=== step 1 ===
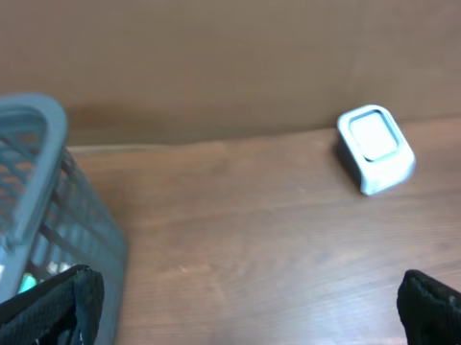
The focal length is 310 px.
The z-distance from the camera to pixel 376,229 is 48.9 centimeters.
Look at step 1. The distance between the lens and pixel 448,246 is 45.6 centimeters.
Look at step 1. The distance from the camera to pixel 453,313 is 6.8 centimeters.
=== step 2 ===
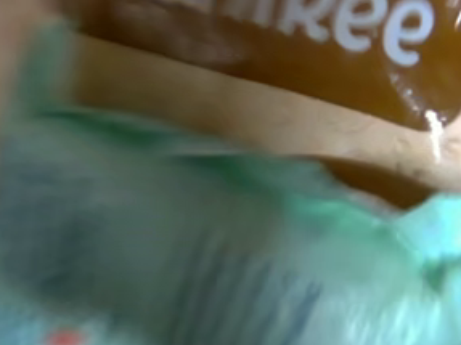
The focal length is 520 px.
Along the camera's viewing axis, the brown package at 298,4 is 8.0 centimeters out.
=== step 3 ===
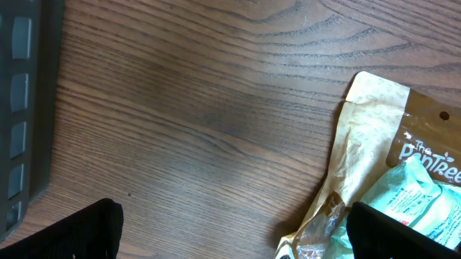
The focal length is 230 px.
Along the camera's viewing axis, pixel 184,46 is 19.4 centimeters out.
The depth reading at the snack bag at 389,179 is 16.6 centimeters.
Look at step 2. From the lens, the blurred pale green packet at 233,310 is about 7.4 centimeters away.
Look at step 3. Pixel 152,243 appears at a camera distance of 25.7 centimeters.
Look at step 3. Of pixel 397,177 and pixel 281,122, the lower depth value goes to pixel 397,177.
